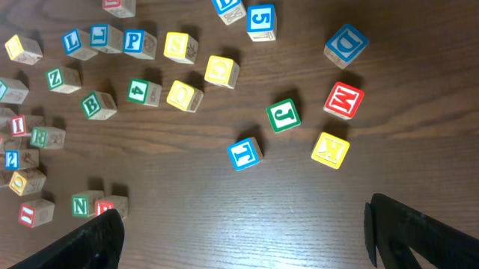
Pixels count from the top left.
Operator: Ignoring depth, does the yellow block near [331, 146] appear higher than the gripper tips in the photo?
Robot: Yes.
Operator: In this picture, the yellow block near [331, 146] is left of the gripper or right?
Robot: Right.
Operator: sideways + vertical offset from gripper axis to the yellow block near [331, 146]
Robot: 9.7 cm to the right, 4.6 cm down.
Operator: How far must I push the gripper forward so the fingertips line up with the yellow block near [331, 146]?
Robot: ~15.1 cm.
